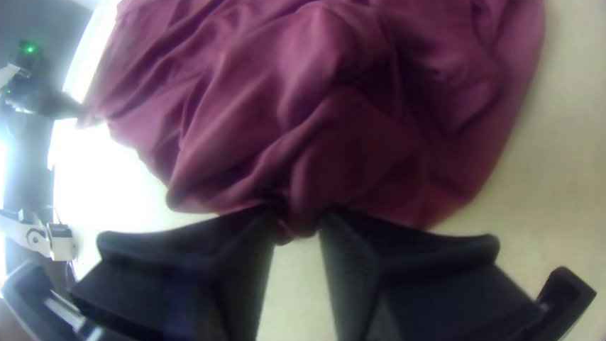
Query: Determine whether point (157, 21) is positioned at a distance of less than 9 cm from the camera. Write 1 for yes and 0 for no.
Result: 0
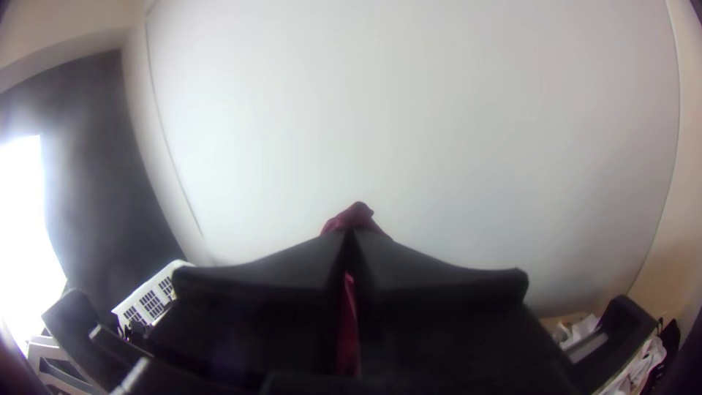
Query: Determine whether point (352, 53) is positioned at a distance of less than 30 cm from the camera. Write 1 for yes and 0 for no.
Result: 0
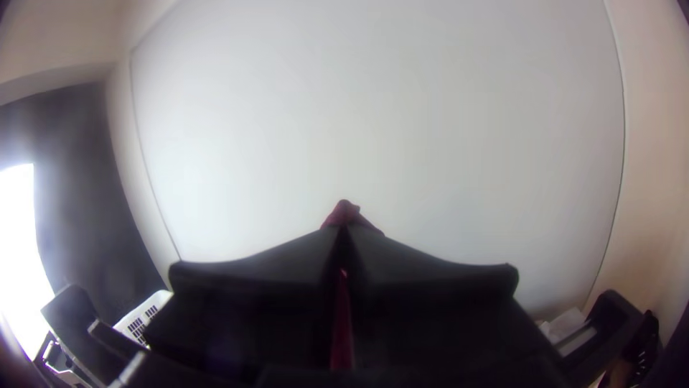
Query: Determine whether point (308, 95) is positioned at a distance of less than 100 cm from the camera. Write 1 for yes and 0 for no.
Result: 1
